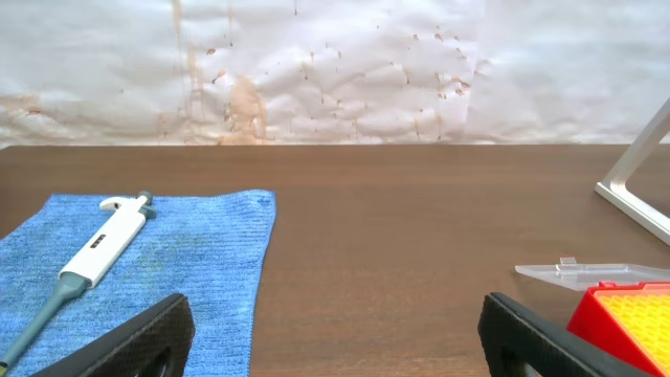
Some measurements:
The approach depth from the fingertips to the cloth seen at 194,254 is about 8.2 in.
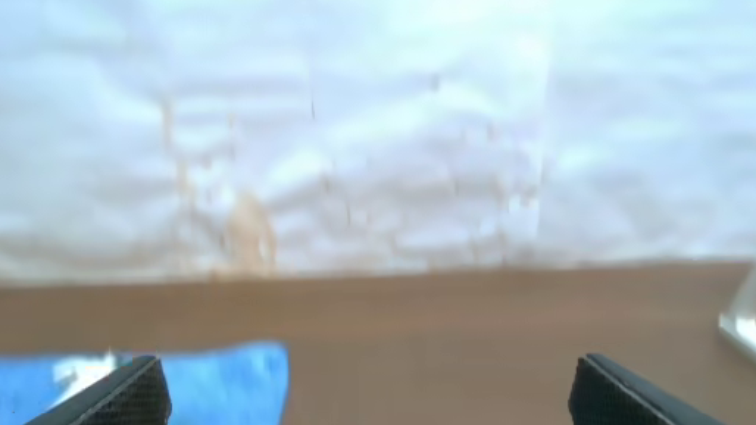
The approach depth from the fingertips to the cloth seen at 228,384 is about 9.4 in.
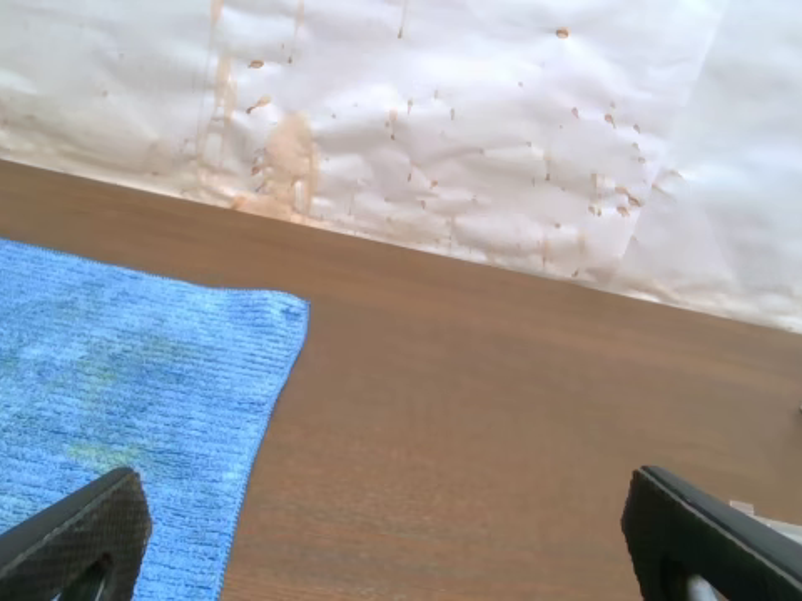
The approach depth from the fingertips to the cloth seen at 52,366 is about 8.1 in.
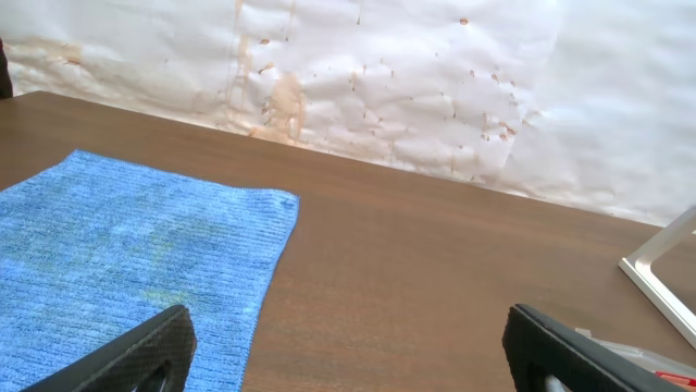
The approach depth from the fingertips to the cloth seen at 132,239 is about 8.1 in.
